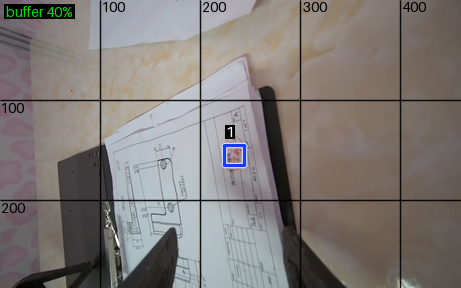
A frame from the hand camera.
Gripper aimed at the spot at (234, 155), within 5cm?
Yep
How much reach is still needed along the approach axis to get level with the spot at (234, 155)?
4.2cm
